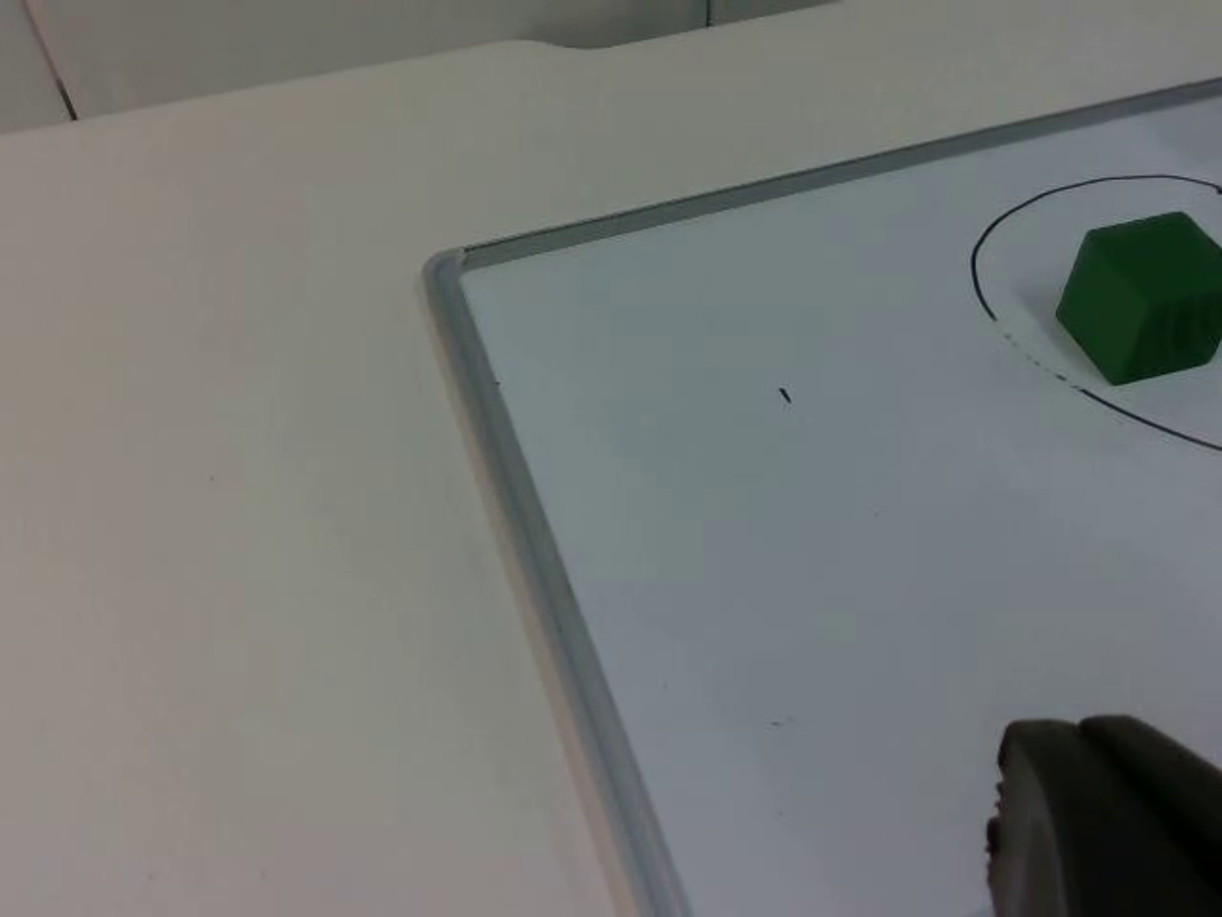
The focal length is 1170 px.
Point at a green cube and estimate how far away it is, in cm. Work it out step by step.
Location: (1146, 297)
Endpoints: (1126, 222), (1158, 375)
Size in pixels = √((1158 − 1126)² + (375 − 222)²) = 156 px
True size ≈ 6.8 cm
Distance from the camera = focal length × true size / size in pixels = 1170 × 6.8 / 156 = 51.0 cm
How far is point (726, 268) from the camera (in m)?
0.580
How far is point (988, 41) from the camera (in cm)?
72.0
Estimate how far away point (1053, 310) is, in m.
0.553
